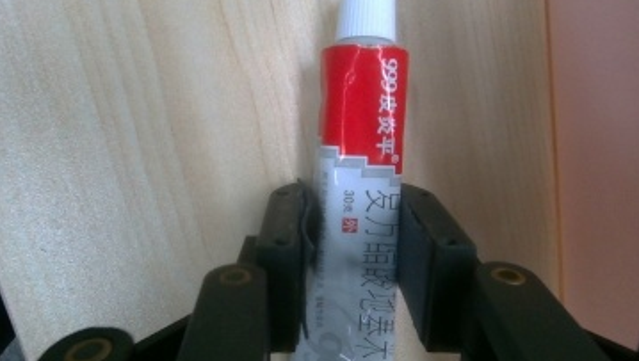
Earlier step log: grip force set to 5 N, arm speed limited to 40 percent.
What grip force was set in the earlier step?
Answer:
The grip force was set to 5 N.
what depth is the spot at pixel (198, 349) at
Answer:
5.1 centimeters
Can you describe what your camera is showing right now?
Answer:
A red and silver-grey tube with a white cap and Chinese writing sits between black gripper fingers, with a pale wood-grain surface behind it and a pinkish-orange area on the right.
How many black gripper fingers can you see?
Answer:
I can see two black gripper fingers.
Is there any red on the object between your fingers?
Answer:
Yes, there is.
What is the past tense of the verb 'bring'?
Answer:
Brought.
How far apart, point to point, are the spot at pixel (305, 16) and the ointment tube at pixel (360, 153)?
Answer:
4.9 centimeters
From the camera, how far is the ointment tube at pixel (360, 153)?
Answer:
8.4 centimeters
